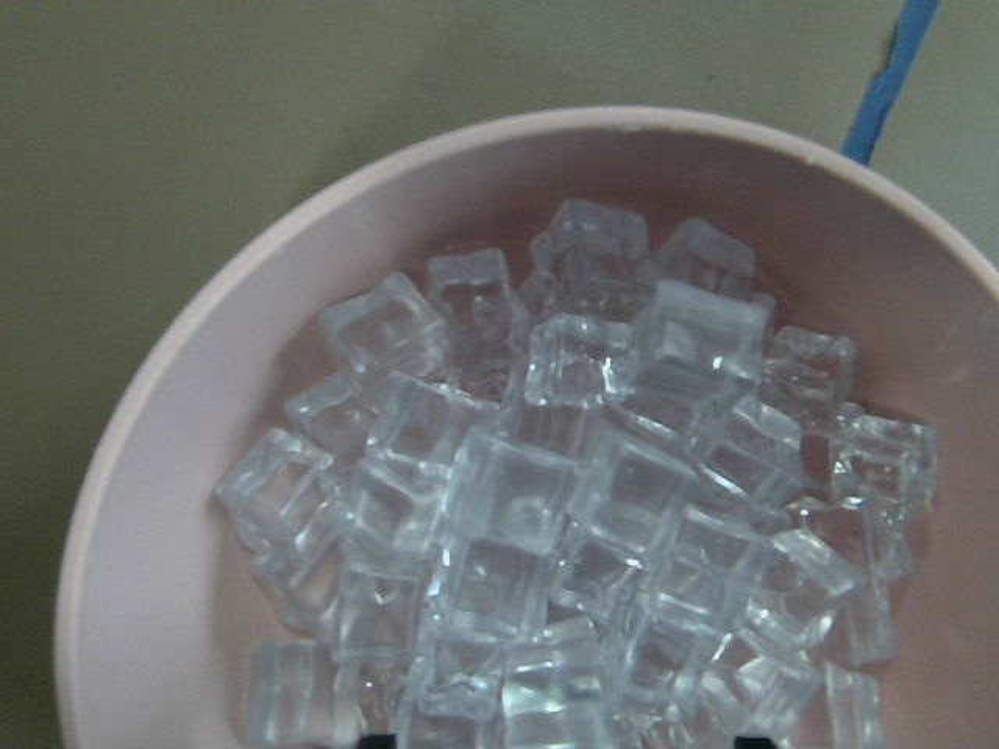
Q: Jaw opening for the ice near (508, 495)?
a: 2.7 cm b: 1.4 cm
A: a
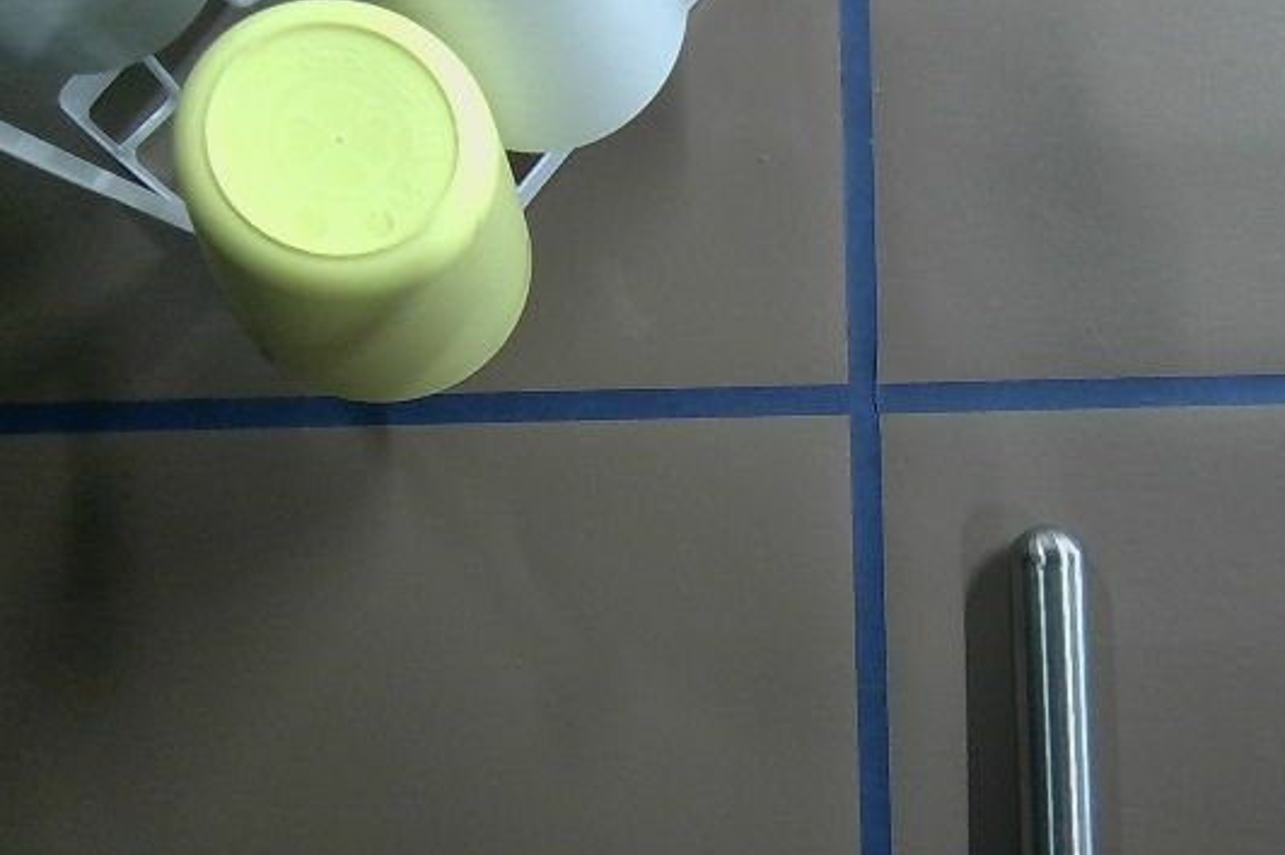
Q: Jaw opening for the yellow cup?
a: 5.7 cm b: 3.0 cm c: 10.7 cm d: 20.2 cm
A: a
